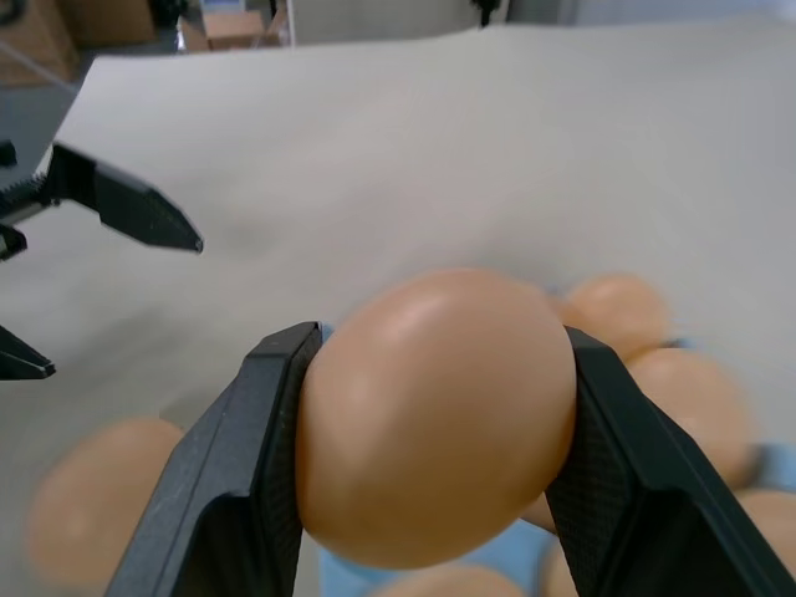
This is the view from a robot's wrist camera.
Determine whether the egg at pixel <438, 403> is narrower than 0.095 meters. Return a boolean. True
